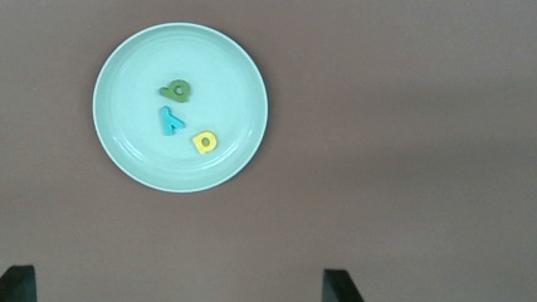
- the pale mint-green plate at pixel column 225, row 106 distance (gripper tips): 413 mm
